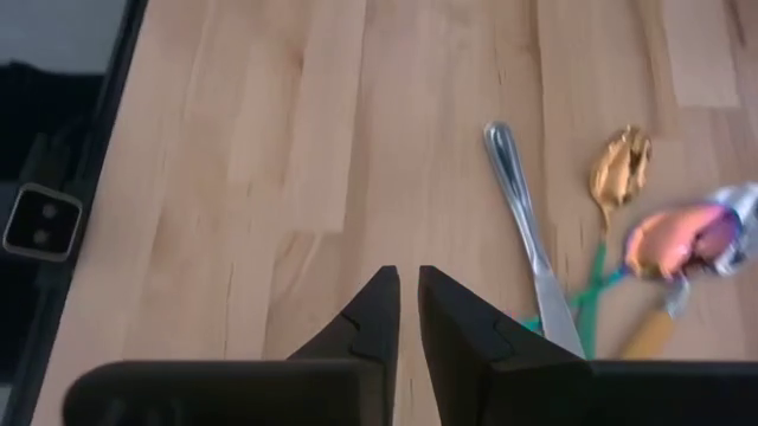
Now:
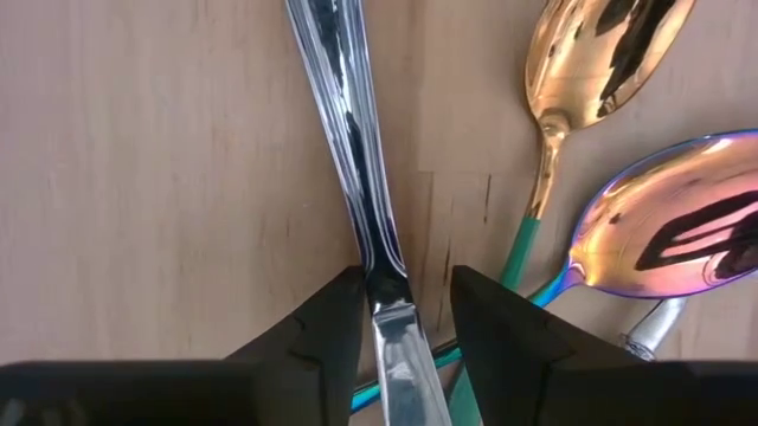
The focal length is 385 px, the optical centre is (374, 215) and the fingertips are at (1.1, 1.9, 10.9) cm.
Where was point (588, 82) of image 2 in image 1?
[617, 187]
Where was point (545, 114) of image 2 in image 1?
[602, 201]
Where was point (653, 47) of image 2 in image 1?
[638, 174]
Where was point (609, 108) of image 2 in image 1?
[628, 199]
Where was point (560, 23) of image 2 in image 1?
[601, 164]
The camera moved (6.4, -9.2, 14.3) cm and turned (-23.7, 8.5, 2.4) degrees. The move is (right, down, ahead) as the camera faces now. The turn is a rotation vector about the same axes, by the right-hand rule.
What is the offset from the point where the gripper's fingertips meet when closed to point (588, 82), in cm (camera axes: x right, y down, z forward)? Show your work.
Match in image 1: (617, 187)
Lens distortion: small
With the camera's turn undone = (617, 187) rotated by (23.7, -8.5, -2.4) degrees = (563, 11)
Shift in y = 11 - 82 = -71 px
Pixels from centre = 11 - 215 = -204 px
Depth = (focal length · move down - pixels from centre · move ahead) / shift = (385 · (-9.2) - (-204) · 14.3) / (-71) = (-3542 - (-2917.2)) / (-71) = -624.8 / (-71) = 8.8 cm
Right of the camera = (x - centre x) · depth / focal length = (588 - 374) · 8.8 / 385 = 4.9 cm
Down from the camera = (y - centre y) · depth / focal length = (82 - 215) · 8.8 / 385 = -3.0 cm
From the fingertips = (right, down, depth) - fingertips = (4.9, -3.0, 8.8) - (1.1, 1.9, 10.9) = (3.8, -4.9, -2.1) cm
Between the fingers? no
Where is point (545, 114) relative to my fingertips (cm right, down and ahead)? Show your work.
Match in image 1: (602, 201)
Lens distortion: small
With the camera's turn undone = (602, 201) rotated by (23.7, -8.5, -2.4) degrees = (546, 28)
Shift in y = 28 - 114 = -86 px
Pixels from centre = 28 - 215 = -187 px
Depth = (focal length · move down - pixels from centre · move ahead) / shift = (385 · (-9.2) - (-187) · 14.3) / (-86) = (-3542 - (-2674.1)) / (-86) = -867.9 / (-86) = 10.1 cm
Right of the camera = (x - centre x) · depth / focal length = (545 - 374) · 10.1 / 385 = 4.5 cm
Down from the camera = (y - centre y) · depth / focal length = (114 - 215) · 10.1 / 385 = -2.6 cm
From the fingertips = (right, down, depth) - fingertips = (4.5, -2.6, 10.1) - (1.1, 1.9, 10.9) = (3.4, -4.5, -0.8) cm
Between the fingers? no
